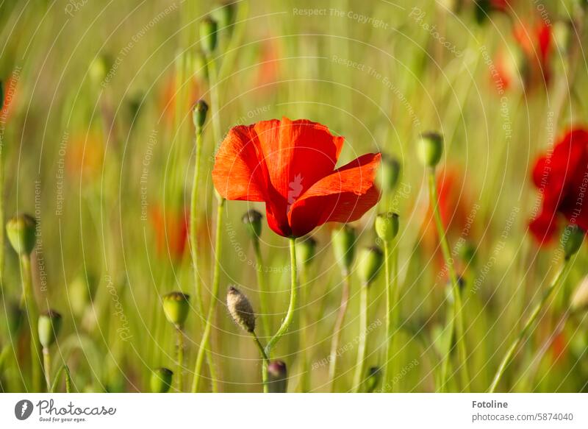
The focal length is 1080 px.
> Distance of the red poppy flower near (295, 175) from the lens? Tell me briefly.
Maybe 43.4 centimetres.
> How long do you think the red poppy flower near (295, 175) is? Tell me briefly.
I'd put the red poppy flower near (295, 175) at 6.7 centimetres.
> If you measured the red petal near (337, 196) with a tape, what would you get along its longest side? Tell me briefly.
Roughly 4.6 centimetres.
